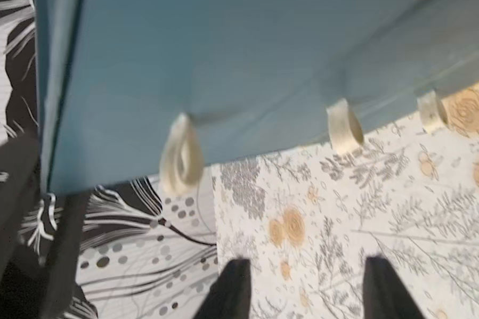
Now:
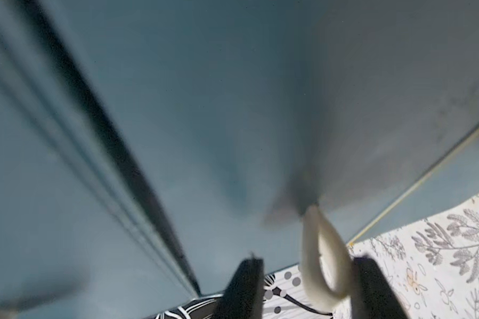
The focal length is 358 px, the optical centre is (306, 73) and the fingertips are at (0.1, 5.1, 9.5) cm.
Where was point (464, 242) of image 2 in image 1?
[364, 160]
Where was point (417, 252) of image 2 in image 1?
[322, 172]
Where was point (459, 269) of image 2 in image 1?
[355, 180]
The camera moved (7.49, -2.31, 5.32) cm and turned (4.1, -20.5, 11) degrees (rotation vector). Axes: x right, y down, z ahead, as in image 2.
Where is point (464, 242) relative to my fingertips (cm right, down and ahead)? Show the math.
In image 1: (364, 160)
Lens distortion: small
With the camera's turn undone = (364, 160) rotated by (-4.1, 20.5, -11) degrees = (535, 174)
Disparity in x = 535 − 464 = 71 px
Pixels from centre = 535 − 306 = 229 px
Depth = (focal length × move right − pixels from centre × move ahead) ÷ disparity = (358 × 7.49 − 229 × 5.32) ÷ 71 = (2681.42 − 1218.28) ÷ 71 = 1463.14 ÷ 71 = 20.6 cm
Right of the camera ≈ 9.1 cm
Down from the camera ≈ 9.1 cm
From the fingertips = (right, down, depth) − fingertips = (9.1, 9.1, 20.6) − (0.1, 5.1, 9.5) = (9.0, 4.0, 11.1) cm
If I closed now, would that point be between the fingertips? no
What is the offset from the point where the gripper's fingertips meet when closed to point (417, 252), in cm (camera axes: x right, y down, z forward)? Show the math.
In image 1: (322, 172)
Lens distortion: small
With the camera's turn undone = (322, 172) rotated by (-4.1, 20.5, -11) degrees = (484, 193)
Disparity in x = 484 − 417 = 67 px
Pixels from centre = 484 − 306 = 178 px
Depth = (focal length × move right − pixels from centre × move ahead) ÷ disparity = (358 × 7.49 − 178 × 5.32) ÷ 67 = (2681.42 − 946.96) ÷ 67 = 1734.46 ÷ 67 = 25.9 cm
Right of the camera ≈ 8.0 cm
Down from the camera ≈ 12.0 cm
From the fingertips = (right, down, depth) − fingertips = (8.0, 12.0, 25.9) − (0.1, 5.1, 9.5) = (7.9, 6.9, 16.4) cm
If I closed now, would that point be between the fingertips? no
